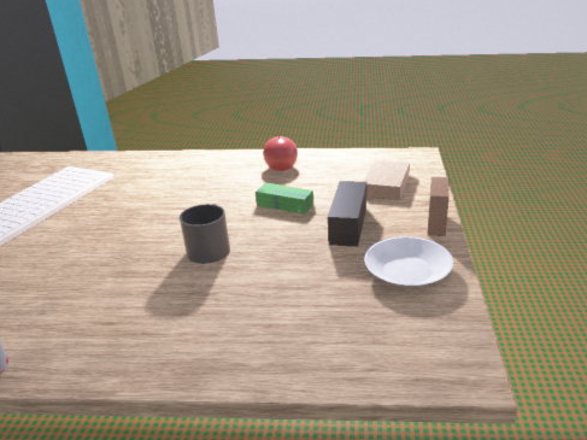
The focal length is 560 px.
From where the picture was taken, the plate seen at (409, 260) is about 93.6 centimetres away.
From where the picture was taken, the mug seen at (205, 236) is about 95.3 centimetres away.
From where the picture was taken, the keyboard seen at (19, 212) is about 116.0 centimetres away.
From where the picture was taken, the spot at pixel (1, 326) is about 86.4 centimetres away.
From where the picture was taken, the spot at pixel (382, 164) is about 122.6 centimetres away.
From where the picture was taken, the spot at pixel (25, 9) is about 222.4 centimetres away.
